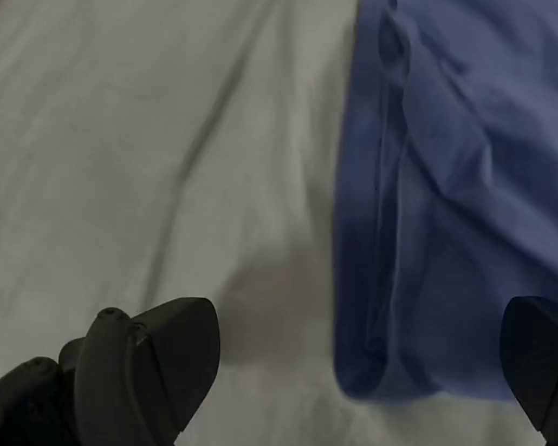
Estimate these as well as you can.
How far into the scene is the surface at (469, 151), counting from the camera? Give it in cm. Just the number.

10.0

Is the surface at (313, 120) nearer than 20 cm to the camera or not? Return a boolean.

True

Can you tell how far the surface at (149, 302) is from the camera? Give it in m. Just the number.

0.115

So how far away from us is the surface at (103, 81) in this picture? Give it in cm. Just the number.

13.6

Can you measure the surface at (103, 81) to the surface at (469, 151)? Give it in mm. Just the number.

177

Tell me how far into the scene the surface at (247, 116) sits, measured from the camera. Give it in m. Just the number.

0.121

